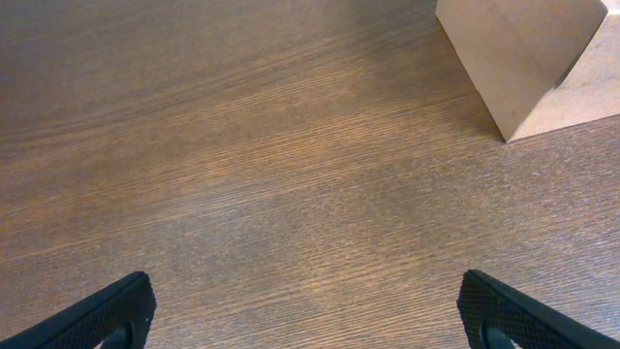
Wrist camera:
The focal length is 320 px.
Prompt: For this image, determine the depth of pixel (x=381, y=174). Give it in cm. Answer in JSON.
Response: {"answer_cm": 21.7}

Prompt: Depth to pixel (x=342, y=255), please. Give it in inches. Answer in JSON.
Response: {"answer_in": 7.8}

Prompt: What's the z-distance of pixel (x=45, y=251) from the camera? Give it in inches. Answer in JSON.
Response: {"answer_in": 9.4}

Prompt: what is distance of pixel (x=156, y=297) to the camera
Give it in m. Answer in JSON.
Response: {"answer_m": 0.209}

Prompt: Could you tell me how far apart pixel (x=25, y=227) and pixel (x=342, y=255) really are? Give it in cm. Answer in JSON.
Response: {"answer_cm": 25.6}

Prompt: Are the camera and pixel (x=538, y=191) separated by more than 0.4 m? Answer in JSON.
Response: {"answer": false}

